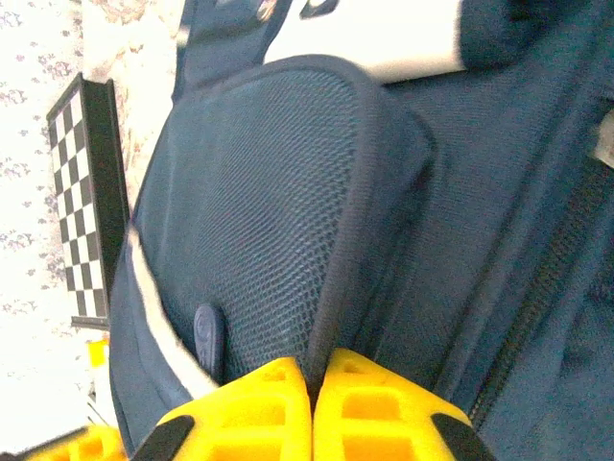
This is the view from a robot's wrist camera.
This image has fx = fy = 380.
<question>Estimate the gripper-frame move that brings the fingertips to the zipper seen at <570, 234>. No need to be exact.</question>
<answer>right: 0.07 m / up: 0.03 m / forward: 0.02 m</answer>
